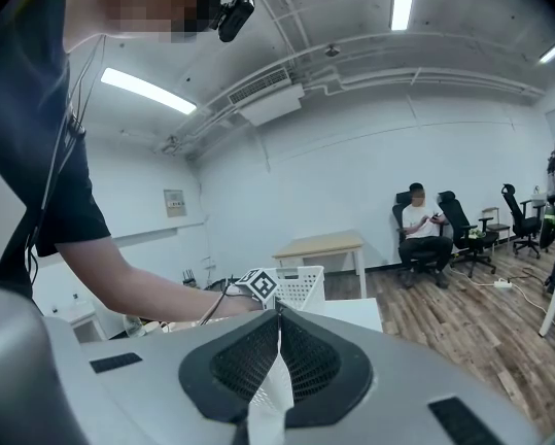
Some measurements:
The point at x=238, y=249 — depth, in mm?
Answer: 3198 millimeters.
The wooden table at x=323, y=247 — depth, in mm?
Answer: 1638 millimeters.
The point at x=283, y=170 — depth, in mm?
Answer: 2688 millimeters.
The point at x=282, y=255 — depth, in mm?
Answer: 1747 millimeters.
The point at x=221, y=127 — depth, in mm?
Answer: 2964 millimeters.
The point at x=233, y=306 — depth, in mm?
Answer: 319 millimeters.
